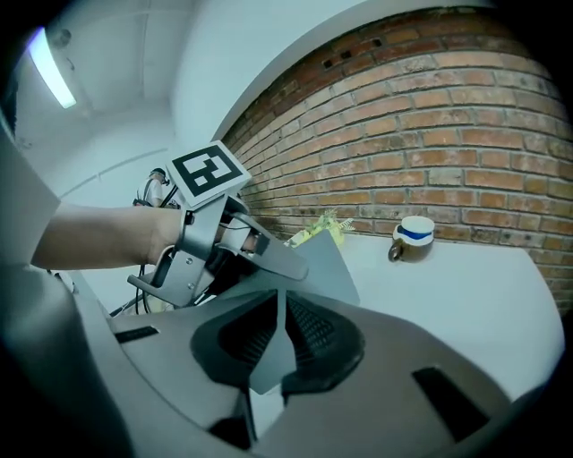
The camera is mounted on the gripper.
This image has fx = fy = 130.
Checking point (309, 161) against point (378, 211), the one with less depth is point (378, 211).
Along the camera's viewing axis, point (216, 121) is 27.3 inches out.
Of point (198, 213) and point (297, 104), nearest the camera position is point (198, 213).
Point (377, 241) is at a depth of 14.0 inches.
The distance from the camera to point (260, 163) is 31.3 inches.
